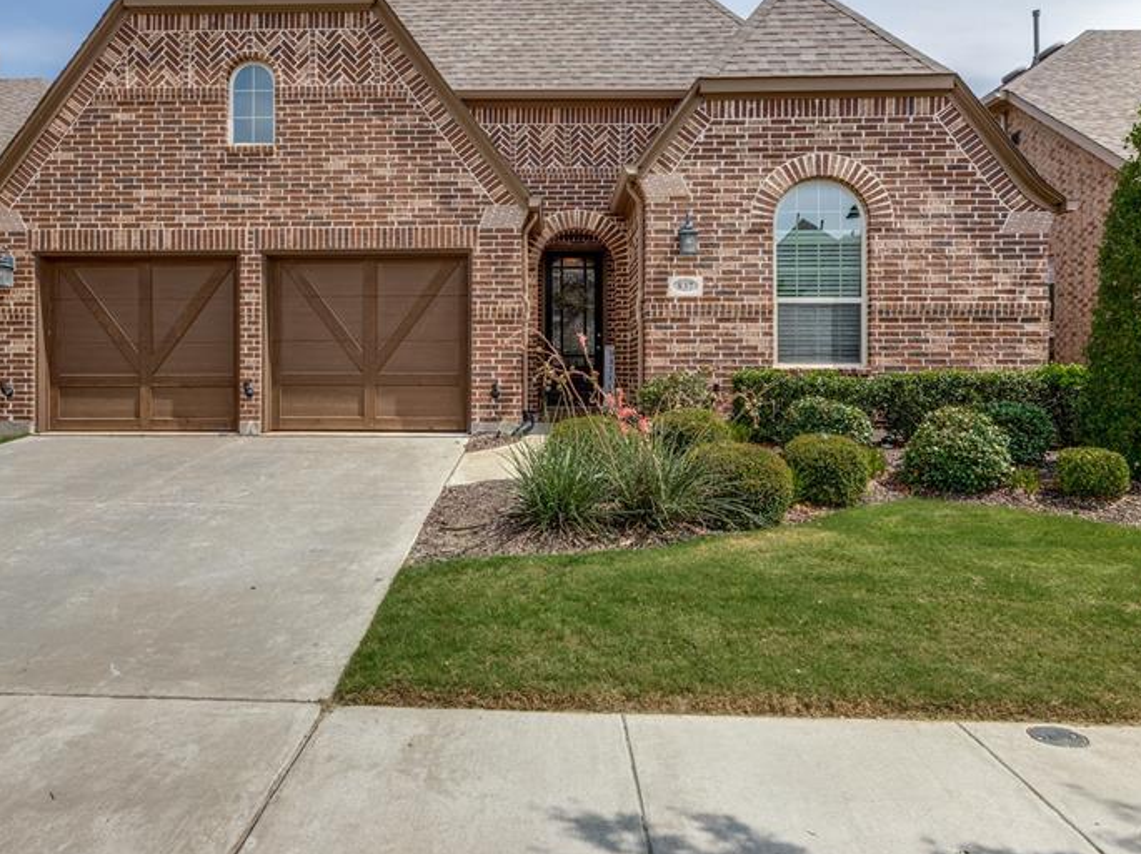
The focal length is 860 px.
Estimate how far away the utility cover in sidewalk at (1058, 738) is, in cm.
388.7
